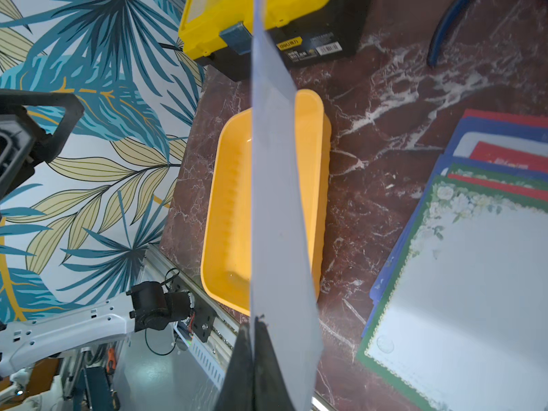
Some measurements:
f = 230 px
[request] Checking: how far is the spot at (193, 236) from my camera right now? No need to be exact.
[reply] 0.62 m
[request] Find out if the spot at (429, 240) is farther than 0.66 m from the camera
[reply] no
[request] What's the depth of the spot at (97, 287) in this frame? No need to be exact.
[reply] 0.67 m
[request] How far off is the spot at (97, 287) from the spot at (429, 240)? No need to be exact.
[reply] 0.86 m
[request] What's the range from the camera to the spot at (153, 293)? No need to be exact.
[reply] 0.47 m
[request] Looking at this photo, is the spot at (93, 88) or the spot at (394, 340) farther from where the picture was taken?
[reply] the spot at (93, 88)
